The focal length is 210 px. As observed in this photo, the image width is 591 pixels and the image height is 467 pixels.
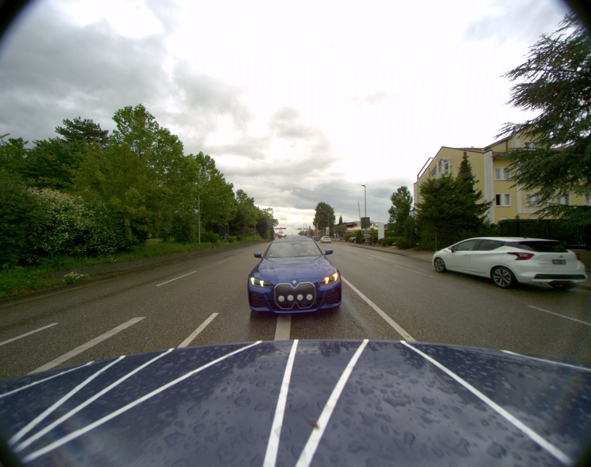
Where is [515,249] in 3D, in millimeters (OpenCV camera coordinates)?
(5716, 350, 5415)

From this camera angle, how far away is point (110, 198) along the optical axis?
11.8 m

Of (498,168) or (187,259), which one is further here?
(498,168)

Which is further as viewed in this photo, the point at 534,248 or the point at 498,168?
the point at 498,168

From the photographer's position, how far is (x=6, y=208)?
6.85 meters

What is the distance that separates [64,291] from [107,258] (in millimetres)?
3227

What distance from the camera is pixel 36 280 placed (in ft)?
23.0

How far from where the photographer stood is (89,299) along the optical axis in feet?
20.5

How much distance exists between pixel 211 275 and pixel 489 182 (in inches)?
1242

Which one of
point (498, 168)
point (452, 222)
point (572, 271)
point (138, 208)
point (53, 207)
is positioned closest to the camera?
point (572, 271)

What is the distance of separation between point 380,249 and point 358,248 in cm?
310

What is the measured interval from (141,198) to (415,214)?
19.0 m

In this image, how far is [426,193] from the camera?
628 inches

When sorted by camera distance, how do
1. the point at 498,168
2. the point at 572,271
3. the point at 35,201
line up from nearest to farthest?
the point at 572,271 < the point at 35,201 < the point at 498,168

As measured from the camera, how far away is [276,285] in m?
3.62

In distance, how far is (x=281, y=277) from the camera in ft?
12.8

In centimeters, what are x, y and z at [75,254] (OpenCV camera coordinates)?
(-971, 81, 910)

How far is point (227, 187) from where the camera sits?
2599cm

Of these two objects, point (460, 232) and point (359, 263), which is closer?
point (359, 263)

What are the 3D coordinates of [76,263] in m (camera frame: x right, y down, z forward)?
(-9.17, 1.15, 8.64)

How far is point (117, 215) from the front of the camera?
10.6m

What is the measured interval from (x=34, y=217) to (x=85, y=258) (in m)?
3.32

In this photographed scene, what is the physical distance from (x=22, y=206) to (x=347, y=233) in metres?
50.2
